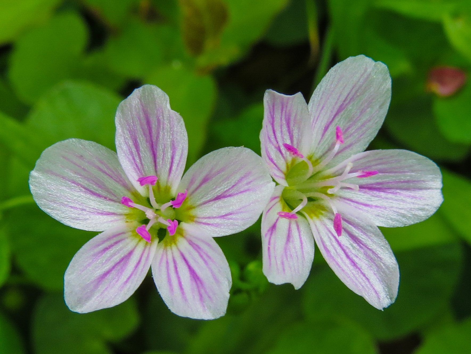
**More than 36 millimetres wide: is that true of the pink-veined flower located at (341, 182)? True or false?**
False

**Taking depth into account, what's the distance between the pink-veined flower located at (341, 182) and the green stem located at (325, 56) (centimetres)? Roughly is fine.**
2 centimetres

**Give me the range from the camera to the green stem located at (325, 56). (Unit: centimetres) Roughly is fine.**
7 centimetres

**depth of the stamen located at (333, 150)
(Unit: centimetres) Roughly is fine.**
5 centimetres

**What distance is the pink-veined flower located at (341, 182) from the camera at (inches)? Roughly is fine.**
2 inches

